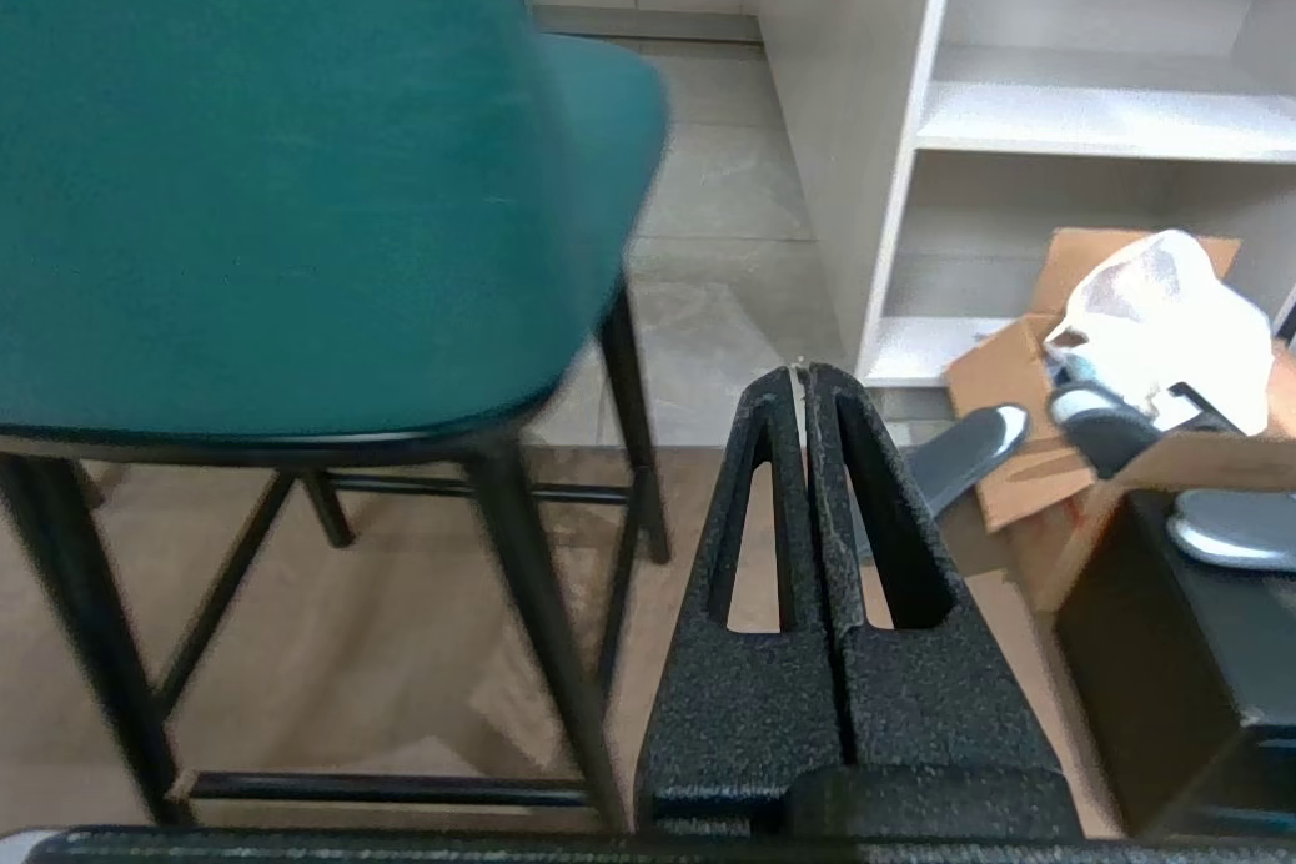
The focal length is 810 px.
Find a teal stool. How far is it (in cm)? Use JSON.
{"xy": [297, 175], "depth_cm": 25.6}
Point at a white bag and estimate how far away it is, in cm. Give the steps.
Pixel: (1158, 328)
Opposite edges: (1081, 281), (1268, 376)
Apparent size = sqrt((1268 - 1081)**2 + (376 - 281)**2) = 210 px
Real size ~ 22.6 cm
Distance = focal length * real size / apparent size = 810 * 22.6 / 210 = 87.2 cm
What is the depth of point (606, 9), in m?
2.364
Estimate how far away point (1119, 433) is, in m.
0.773
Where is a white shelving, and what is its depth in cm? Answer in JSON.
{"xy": [1019, 100], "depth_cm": 95.9}
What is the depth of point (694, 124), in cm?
195.7
